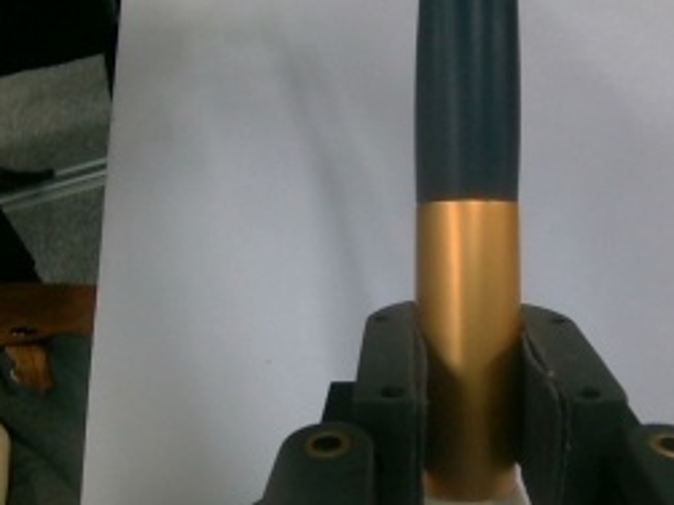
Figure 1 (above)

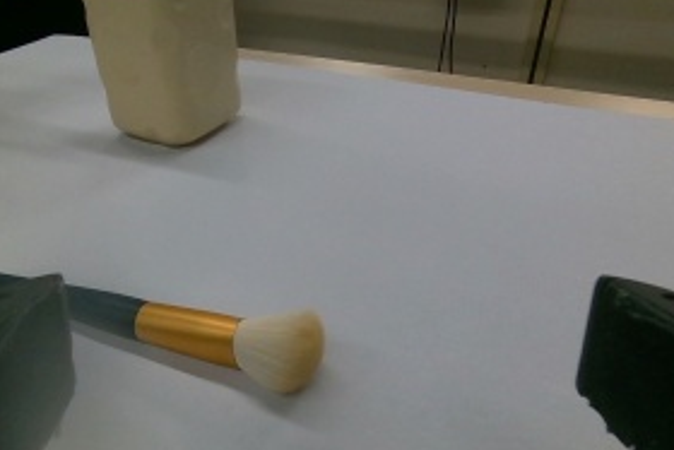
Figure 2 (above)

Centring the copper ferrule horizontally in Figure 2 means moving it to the right.
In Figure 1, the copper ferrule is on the right.
